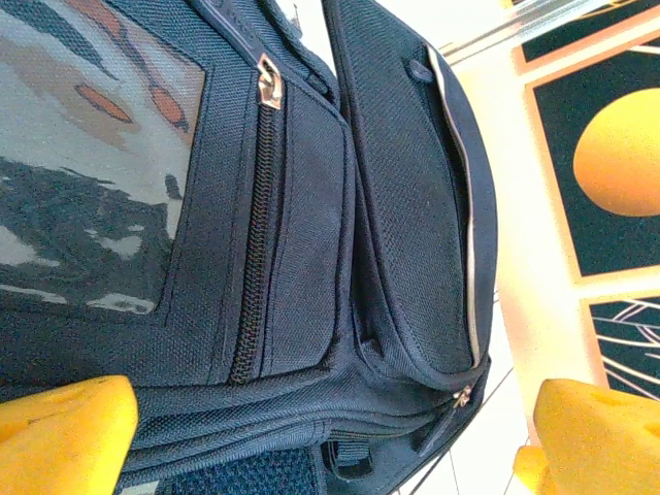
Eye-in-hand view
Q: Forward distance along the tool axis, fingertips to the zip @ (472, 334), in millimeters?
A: The zip @ (472, 334): 120 millimeters.
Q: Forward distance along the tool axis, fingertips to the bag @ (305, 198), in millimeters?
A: The bag @ (305, 198): 76 millimeters.
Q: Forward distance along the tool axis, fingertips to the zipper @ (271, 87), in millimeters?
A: The zipper @ (271, 87): 91 millimeters.
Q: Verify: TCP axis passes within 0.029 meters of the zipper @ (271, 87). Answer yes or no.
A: No.
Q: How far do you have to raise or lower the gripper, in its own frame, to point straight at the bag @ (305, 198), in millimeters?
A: The gripper should go 22 millimeters up.
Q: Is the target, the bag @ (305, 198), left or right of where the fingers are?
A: It's left for the bag @ (305, 198).
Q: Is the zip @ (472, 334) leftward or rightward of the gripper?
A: Right, I think.
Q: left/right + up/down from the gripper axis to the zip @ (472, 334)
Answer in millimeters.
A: The gripper should go 81 millimeters right and 76 millimeters down.
